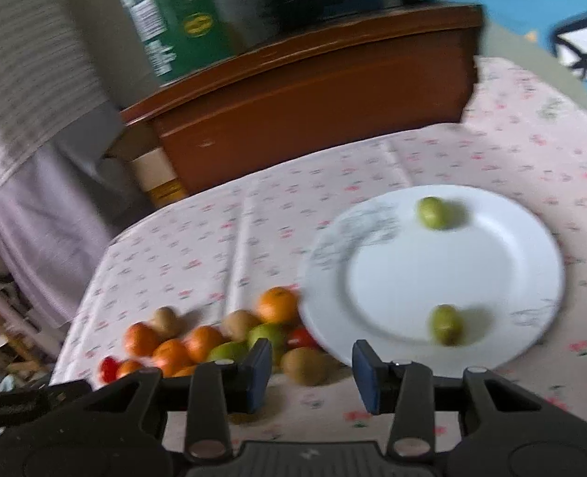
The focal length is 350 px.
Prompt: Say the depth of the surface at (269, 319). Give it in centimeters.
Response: I'd estimate 25.5 cm.

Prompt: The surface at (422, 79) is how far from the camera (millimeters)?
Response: Around 399 mm.

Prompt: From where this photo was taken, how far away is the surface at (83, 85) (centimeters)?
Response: 57.5 cm.

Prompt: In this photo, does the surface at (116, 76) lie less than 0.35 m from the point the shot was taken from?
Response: nope

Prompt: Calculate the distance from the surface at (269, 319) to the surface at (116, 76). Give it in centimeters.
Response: The distance is about 81.9 cm.

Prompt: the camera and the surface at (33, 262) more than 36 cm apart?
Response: yep

